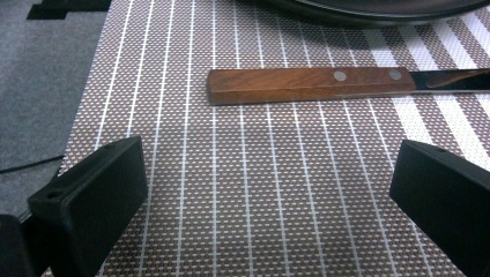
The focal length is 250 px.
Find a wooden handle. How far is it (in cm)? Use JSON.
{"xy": [281, 84], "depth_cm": 11.4}
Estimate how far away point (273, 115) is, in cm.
12.0
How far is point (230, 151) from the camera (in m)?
0.111
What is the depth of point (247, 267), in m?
0.090
